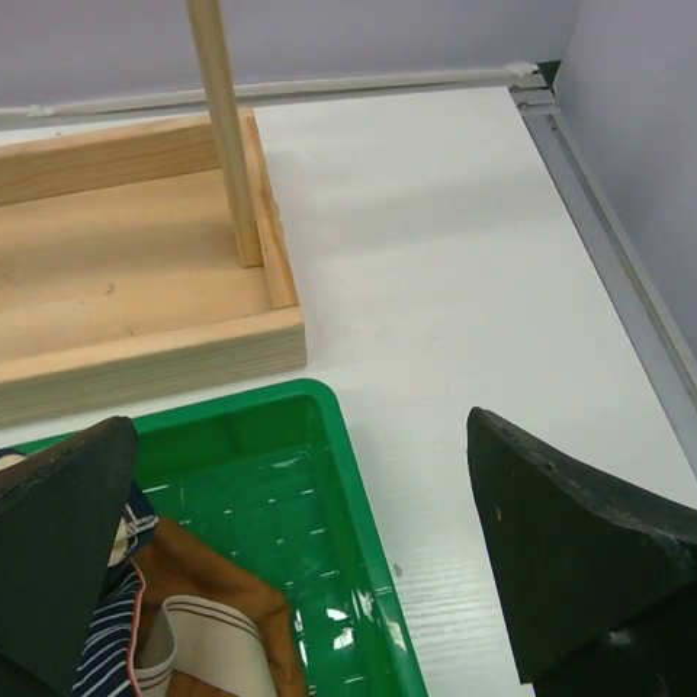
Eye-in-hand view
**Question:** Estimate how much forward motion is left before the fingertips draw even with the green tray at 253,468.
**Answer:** 9.5 centimeters

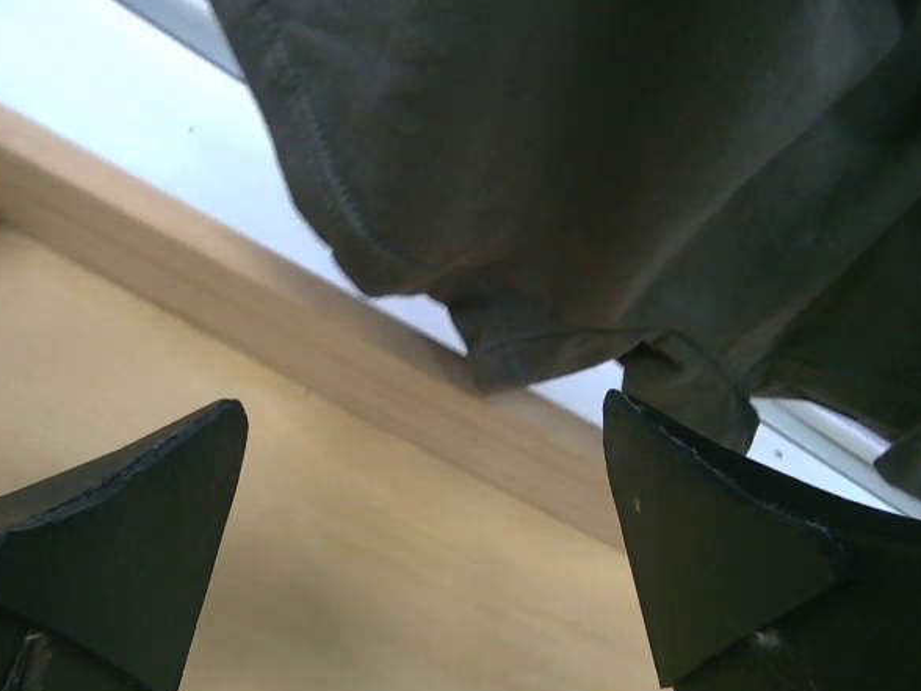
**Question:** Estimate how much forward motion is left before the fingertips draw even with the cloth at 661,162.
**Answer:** 3.5 centimeters

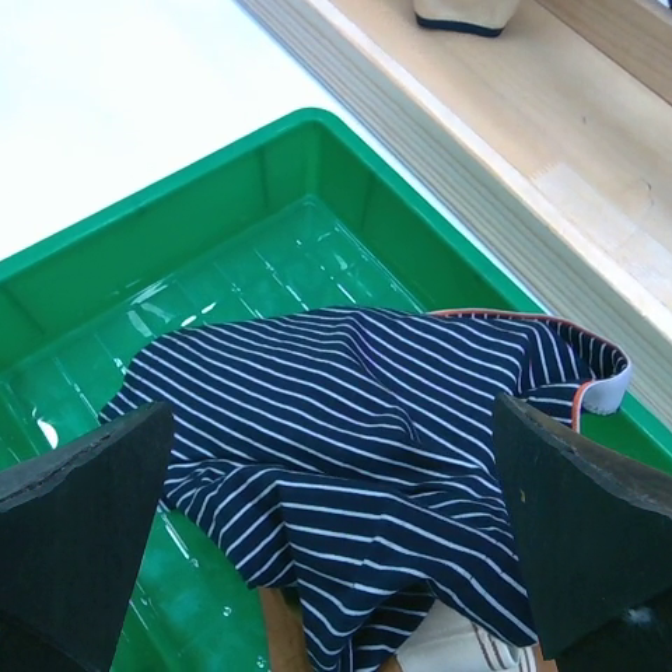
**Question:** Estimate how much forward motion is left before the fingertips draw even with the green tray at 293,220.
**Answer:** 20.5 centimeters

